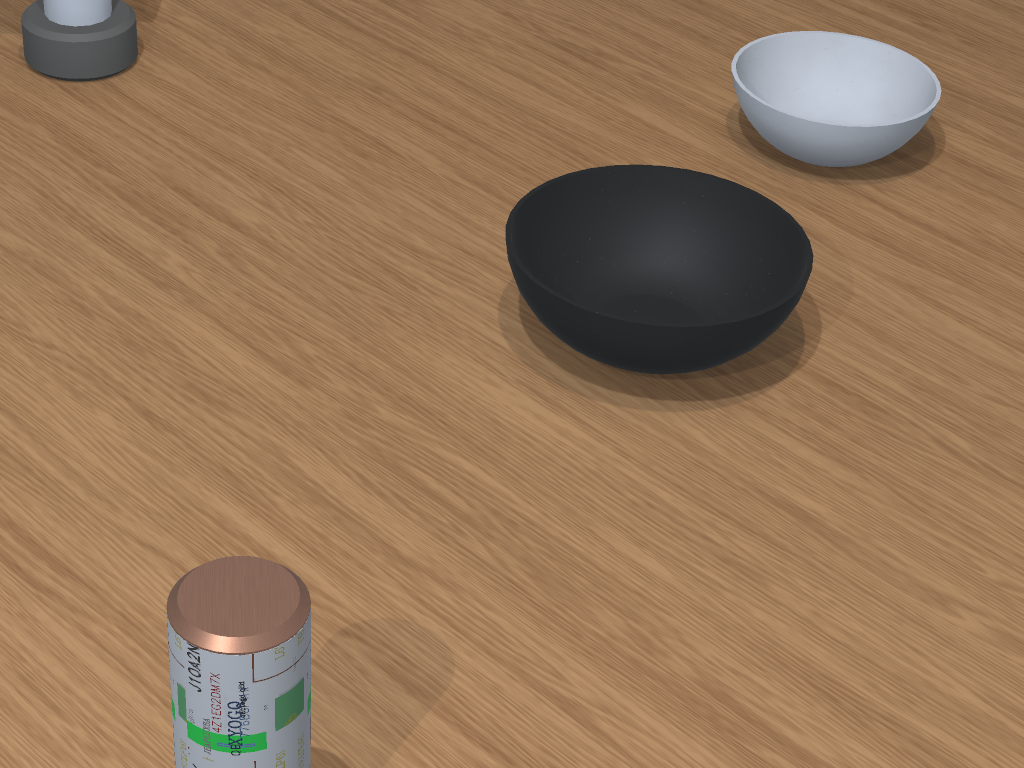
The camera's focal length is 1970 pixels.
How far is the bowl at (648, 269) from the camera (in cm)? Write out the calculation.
Physical size ≈ 16.6 cm
Edges: (511, 269), (811, 269)
Size in pixels = 811 - 511 = 300 px
Depth = focal length × physical size / size in pixels = 1970 × 16.6 / 300 = 109.0 cm
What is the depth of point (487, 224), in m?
1.213
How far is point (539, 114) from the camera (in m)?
1.335
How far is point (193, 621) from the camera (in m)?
0.713
